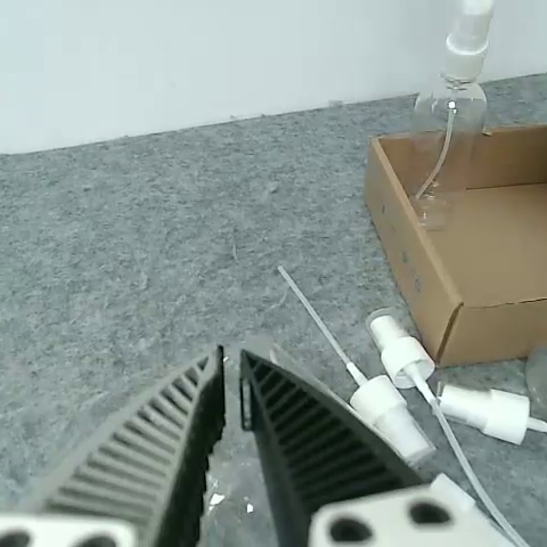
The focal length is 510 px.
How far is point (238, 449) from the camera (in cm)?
26.1
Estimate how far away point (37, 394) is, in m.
0.29
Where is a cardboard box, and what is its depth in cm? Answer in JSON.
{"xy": [536, 262], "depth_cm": 37.2}
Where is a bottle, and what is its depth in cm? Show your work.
Location: (449, 111)
Endpoints: (415, 108), (484, 118)
Span in pixels = √((484 - 415)² + (118 - 108)²) = 70 px
Actual span ≈ 4.4 cm
Distance = focal length × actual span / span in pixels = 510 × 4.4 / 70 = 32.1 cm
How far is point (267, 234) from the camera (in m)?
0.38
